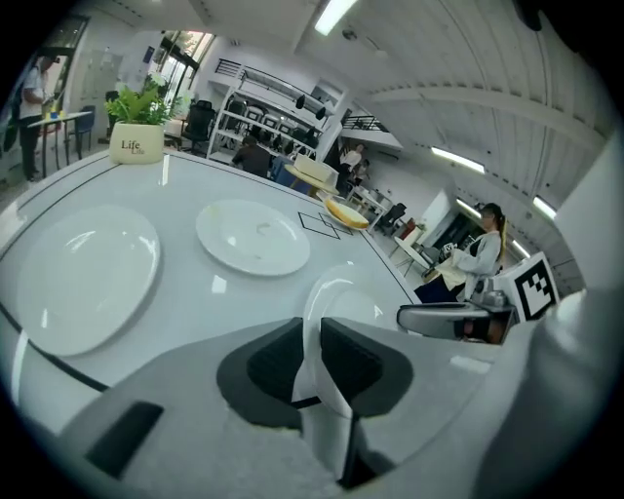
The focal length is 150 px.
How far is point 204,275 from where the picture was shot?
116 mm

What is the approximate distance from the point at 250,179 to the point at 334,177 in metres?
1.811

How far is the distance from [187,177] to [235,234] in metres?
0.187

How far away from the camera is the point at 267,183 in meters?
0.384

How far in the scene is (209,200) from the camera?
20.1 centimetres

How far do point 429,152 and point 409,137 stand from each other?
72.7 centimetres

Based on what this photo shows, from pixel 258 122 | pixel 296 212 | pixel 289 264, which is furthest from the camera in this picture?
pixel 258 122

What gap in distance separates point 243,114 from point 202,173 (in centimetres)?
300.2

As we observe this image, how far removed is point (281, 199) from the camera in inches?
13.46

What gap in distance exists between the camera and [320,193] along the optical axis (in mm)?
2135

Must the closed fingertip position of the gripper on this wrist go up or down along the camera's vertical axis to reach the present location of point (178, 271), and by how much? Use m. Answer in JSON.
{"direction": "up", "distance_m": 0.030}

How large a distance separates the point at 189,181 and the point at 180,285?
0.719ft

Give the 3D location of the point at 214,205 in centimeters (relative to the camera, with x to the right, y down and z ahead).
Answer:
(-13.7, -5.6, 18.1)

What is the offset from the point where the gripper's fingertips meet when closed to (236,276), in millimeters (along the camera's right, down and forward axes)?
(-82, -22, 25)

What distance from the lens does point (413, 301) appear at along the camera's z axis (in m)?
0.275

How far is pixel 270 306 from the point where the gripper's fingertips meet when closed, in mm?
50

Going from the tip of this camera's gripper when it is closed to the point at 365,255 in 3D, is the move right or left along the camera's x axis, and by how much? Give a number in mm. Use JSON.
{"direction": "right", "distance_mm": 116}

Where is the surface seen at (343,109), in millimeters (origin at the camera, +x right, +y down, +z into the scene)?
(708, -2989, 2520)

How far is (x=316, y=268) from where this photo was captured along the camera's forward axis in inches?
8.14

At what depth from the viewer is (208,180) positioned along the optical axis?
246 millimetres

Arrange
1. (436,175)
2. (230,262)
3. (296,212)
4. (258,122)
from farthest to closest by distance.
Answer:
(436,175)
(258,122)
(296,212)
(230,262)

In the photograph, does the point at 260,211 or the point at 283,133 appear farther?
the point at 283,133

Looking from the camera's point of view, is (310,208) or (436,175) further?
(436,175)

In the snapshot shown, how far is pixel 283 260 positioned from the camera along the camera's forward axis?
7.06 inches

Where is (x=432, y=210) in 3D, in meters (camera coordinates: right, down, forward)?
(4.072, -1.177, 4.072)

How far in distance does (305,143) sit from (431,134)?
292.5cm

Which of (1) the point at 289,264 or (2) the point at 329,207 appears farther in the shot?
(2) the point at 329,207
